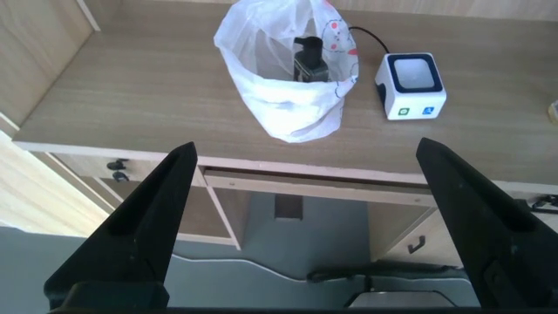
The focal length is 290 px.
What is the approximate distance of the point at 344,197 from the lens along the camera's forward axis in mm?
611

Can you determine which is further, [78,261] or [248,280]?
[248,280]

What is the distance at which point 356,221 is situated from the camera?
3.874 feet

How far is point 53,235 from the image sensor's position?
3.887 ft

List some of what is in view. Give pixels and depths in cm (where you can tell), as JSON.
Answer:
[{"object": "scanner", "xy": [411, 82], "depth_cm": 51.2}, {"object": "bag", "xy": [289, 78]}]

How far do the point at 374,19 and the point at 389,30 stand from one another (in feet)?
0.169

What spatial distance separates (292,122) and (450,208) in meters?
0.375

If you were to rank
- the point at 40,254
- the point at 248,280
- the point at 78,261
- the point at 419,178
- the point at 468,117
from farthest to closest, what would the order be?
1. the point at 40,254
2. the point at 248,280
3. the point at 468,117
4. the point at 419,178
5. the point at 78,261

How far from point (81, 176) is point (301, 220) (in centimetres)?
77.6

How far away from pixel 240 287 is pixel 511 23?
3.678 feet

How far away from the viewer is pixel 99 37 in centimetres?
67.0

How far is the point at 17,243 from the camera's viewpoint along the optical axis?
3.841 ft

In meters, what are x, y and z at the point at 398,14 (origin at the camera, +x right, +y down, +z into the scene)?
(0.306, -0.383, 0.731)

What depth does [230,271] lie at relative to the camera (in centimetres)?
107.8

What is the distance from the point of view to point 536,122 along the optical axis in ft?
1.780

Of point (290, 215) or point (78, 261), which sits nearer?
point (78, 261)

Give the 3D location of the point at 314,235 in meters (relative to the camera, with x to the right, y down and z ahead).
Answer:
(0.145, 0.279, 1.151)

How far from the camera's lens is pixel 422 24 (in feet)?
2.321
